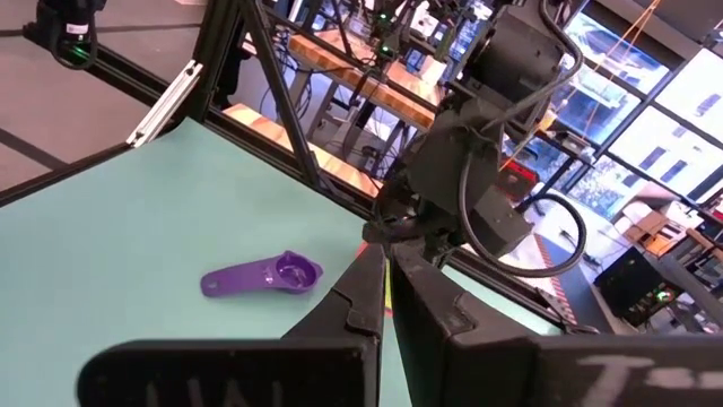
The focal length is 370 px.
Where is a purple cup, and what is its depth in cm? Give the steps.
Pixel: (266, 275)
Edges: (203, 276), (322, 270)
Apparent size = √((322 − 203)² + (276 − 270)²) = 119 px
Real size ≈ 13.4 cm
Depth = focal length × real size ÷ apparent size = 370 × 13.4 ÷ 119 = 41.7 cm
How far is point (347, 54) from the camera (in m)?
1.623
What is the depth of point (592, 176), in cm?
392.7
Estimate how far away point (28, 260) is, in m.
0.308
